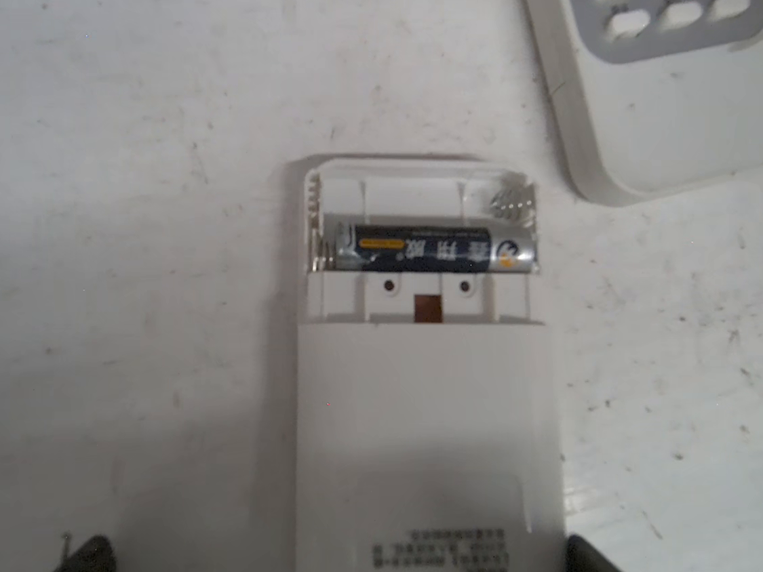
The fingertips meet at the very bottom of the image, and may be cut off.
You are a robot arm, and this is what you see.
Question: What planar move lines the claw up with the white remote control located at (668,70), no forward motion (mm)? Roughly is fine. Use signs: + is right and up.
Answer: [+77, +84]

Question: Which vertical adjustment, up or down in the camera picture, aims the jaws straight at the battery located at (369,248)?
Answer: up

Question: After a 10 millimetres push forward along its pointing axis, is the end effector still shy of the battery? Answer yes or no.
Answer: Yes

Question: Where is the battery left-right relative to the gripper fingers, and how far (mm)? Roughly is fine. Positive means right.
Answer: +9

Question: How far forward along the tool axis does the white remote control located at (668,70) sit relative to the gripper's fingertips (mm)? Roughly is fine.
Answer: 51

